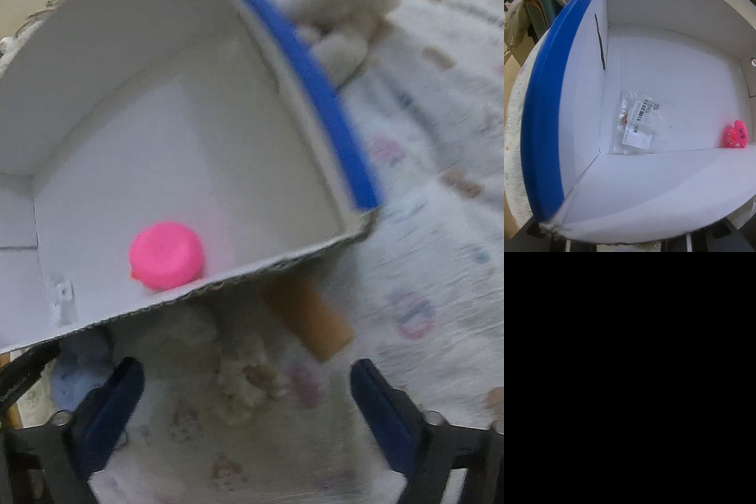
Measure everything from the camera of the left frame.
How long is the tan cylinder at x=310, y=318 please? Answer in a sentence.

Lengthwise, the tan cylinder at x=310, y=318 comes in at around 5.5 centimetres.

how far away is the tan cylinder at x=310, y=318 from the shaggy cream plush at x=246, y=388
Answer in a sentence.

distance from the shaggy cream plush at x=246, y=388 to the tan cylinder at x=310, y=318 is roughly 5.1 centimetres

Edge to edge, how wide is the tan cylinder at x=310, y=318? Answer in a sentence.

Side to side, the width of the tan cylinder at x=310, y=318 is about 2.7 centimetres.

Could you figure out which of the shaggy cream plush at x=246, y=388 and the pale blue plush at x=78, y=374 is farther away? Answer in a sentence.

Depth comparison of the shaggy cream plush at x=246, y=388 and the pale blue plush at x=78, y=374: the farther is the pale blue plush.

